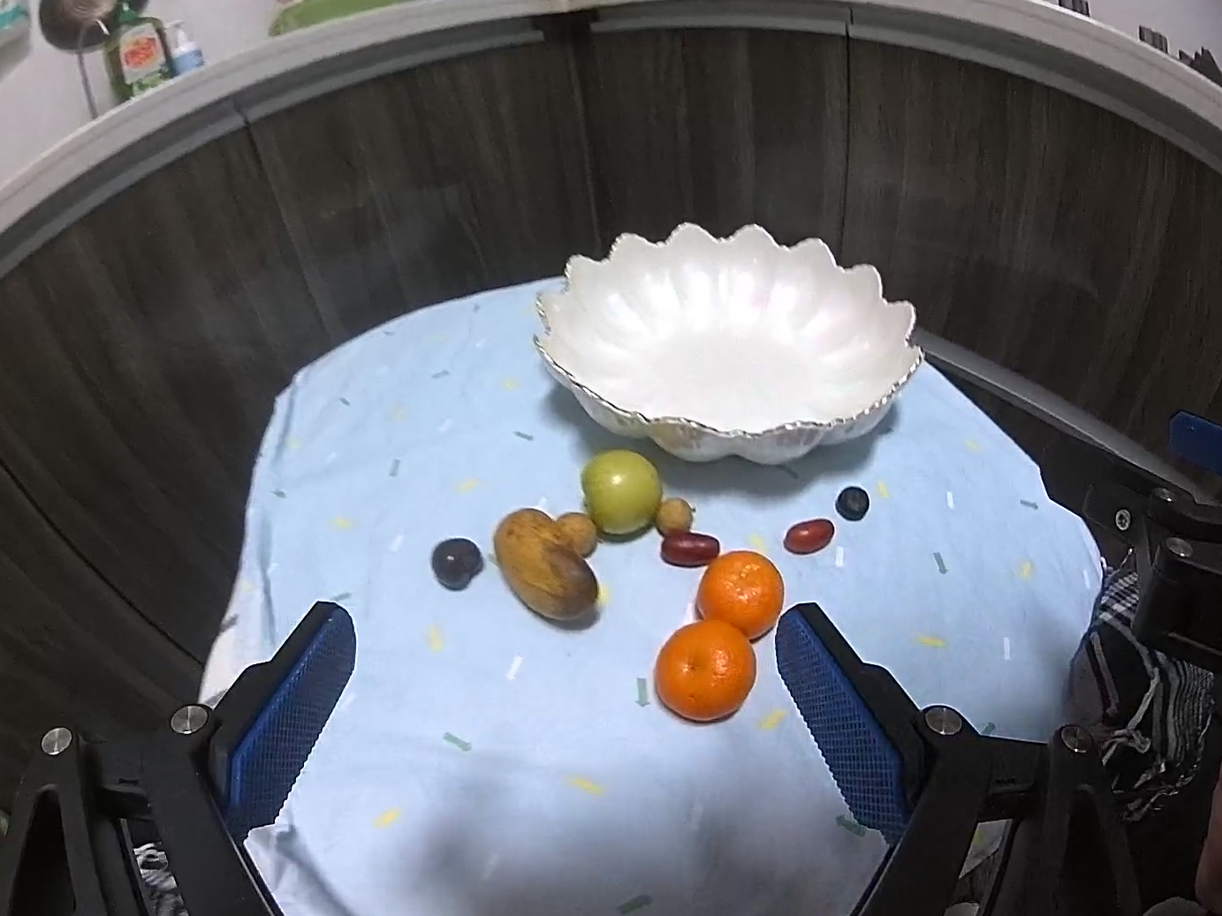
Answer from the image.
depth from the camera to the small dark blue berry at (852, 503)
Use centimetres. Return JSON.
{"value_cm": 29.7}
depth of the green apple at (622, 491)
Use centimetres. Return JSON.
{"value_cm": 30.2}
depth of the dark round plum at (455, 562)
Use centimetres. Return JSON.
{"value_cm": 30.1}
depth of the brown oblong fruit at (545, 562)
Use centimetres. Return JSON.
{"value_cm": 26.4}
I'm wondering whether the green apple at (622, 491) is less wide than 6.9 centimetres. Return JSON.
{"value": true}
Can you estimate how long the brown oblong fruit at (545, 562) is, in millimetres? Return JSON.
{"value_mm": 67}
